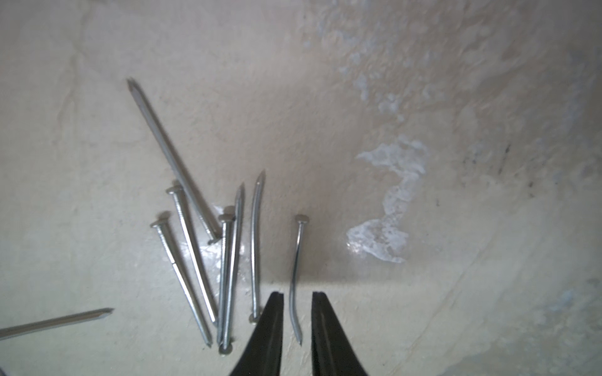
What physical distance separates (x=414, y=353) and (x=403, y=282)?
0.155 ft

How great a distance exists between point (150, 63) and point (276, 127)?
2.28 inches

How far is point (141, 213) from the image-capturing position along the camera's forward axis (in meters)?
0.104

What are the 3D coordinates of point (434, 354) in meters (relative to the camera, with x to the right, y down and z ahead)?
(0.083, 0.095, 0.127)

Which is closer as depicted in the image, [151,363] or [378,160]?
[378,160]

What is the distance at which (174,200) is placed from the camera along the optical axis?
102 mm

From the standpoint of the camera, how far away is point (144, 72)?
9.0 cm

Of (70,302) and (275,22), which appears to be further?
(70,302)

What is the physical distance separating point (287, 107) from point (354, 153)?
36 mm

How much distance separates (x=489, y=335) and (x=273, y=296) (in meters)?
0.134

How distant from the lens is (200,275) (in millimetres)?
111

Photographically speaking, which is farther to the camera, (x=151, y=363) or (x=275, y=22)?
(x=151, y=363)

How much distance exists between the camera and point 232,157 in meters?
0.099

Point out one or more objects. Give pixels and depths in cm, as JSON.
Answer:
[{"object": "desktop", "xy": [424, 81], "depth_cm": 9.3}, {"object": "neighbour nails", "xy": [232, 271], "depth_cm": 11.1}, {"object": "bent nail", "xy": [298, 254], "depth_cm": 11.0}]

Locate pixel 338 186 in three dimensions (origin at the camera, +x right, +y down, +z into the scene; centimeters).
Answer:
(2.0, 0.0, 10.3)

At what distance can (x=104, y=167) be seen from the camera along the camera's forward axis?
99mm

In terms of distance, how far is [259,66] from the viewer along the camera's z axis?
9.0 centimetres

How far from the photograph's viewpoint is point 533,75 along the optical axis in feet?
0.305
